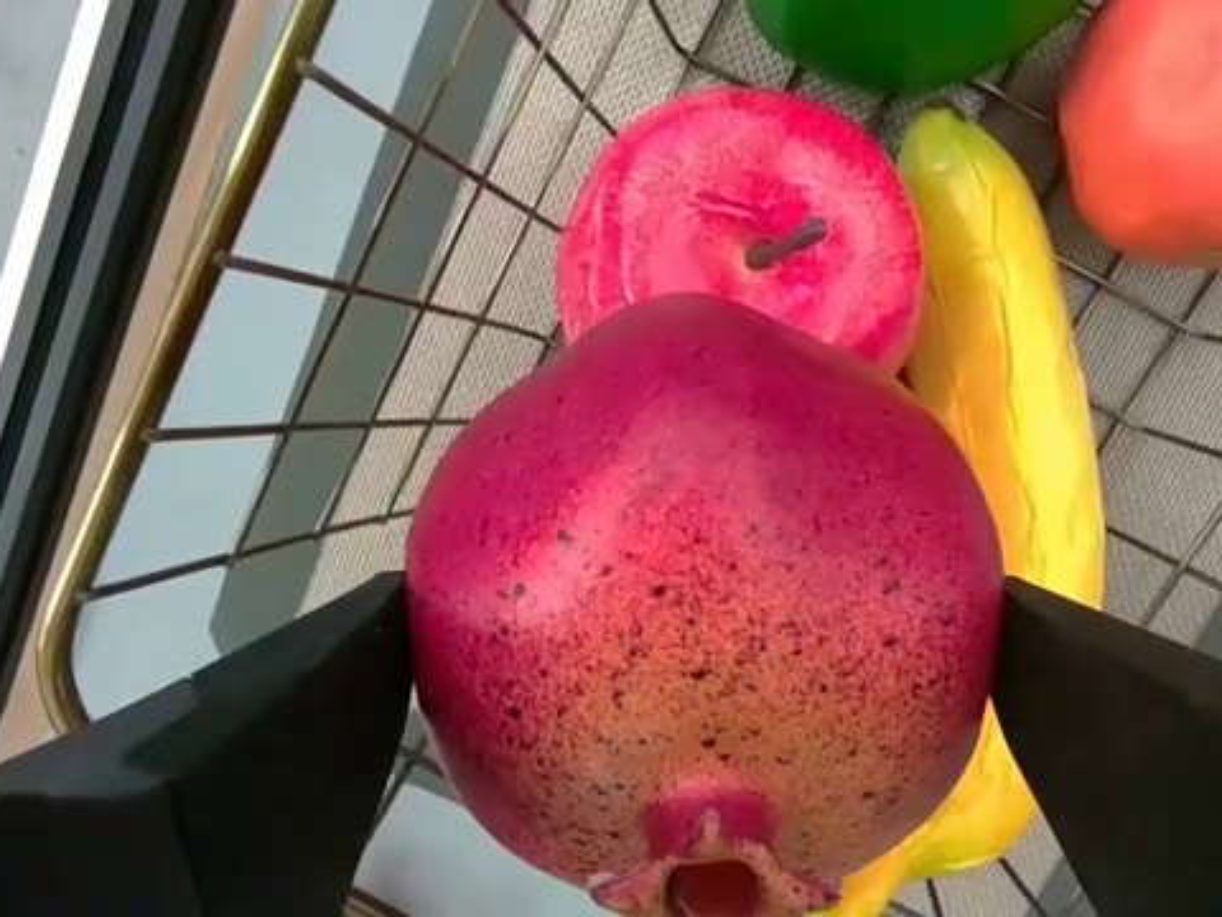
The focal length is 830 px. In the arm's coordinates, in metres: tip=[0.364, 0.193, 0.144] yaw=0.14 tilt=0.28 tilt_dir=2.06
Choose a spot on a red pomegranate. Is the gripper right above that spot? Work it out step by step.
Red pomegranate: at (701, 587)
Where the gripper would land: (702, 610)
Offset right in the picture ≈ -0.001 m
Offset up in the picture ≈ 0.009 m
Picture right, in the arm's axes = (cos(yaw), sin(yaw)) = (cos(0.14), sin(0.14)) = (0.990, 0.140)
Picture up, in the arm's axes = (-sin(yaw), cos(yaw)) = (-0.140, 0.990)
Move = offset right · picture right + offset up · picture up = -0.001 · (0.990, 0.140) + 0.009 · (-0.140, 0.990) = (-0.002, 0.009) m
New position = tip + move = (0.364, 0.193) + (-0.002, 0.009) = (0.362, 0.202) m
Distance to move = √((-0.002)² + 0.009²) = 0.009 m
Lined up (within 0.02 m)? 0.009 < 0.02, so yes
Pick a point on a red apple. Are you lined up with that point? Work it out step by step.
Red apple: at (747, 215)
Where the gripper would land: (702, 610)
Offset right in the picture ≈ 0.007 m
Offset up in the picture ≈ 0.063 m
Picture right, in the arm's axes = (cos(yaw), sin(yaw)) = (cos(0.14), sin(0.14)) = (0.990, 0.140)
Picture up, in the arm's axes = (-sin(yaw), cos(yaw)) = (-0.140, 0.990)
Move = offset right · picture right + offset up · picture up = 0.007 · (0.990, 0.140) + 0.063 · (-0.140, 0.990) = (-0.002, 0.063) m
New position = tip + move = (0.364, 0.193) + (-0.002, 0.063) = (0.362, 0.256) m
Distance to move = √((-0.002)² + 0.063²) = 0.063 m
Lined up (within 0.02 m)? 0.063 ≥ 0.02, so no
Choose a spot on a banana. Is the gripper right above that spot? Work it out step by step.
Banana: at (1022, 383)
Where the gripper would land: (702, 610)
Offset right in the picture ≈ 0.071 m
Offset up in the picture ≈ 0.030 m
Picture right, in the arm's axes = (cos(yaw), sin(yaw)) = (cos(0.14), sin(0.14)) = (0.990, 0.140)
Picture up, in the arm's axes = (-sin(yaw), cos(yaw)) = (-0.140, 0.990)
Move = offset right · picture right + offset up · picture up = 0.071 · (0.990, 0.140) + 0.030 · (-0.140, 0.990) = (0.066, 0.040) m
New position = tip + move = (0.364, 0.193) + (0.066, 0.040) = (0.430, 0.233) m
Distance to move = √(0.066² + 0.040²) = 0.077 m
Lined up (within 0.02 m)? 0.077 ≥ 0.02, so no
